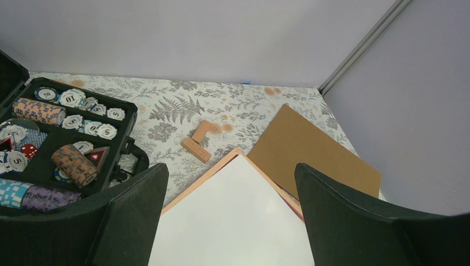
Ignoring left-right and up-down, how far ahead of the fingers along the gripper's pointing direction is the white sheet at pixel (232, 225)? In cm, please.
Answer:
10.0 cm
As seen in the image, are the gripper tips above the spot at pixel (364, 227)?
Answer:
yes
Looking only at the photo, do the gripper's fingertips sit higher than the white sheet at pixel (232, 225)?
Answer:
yes
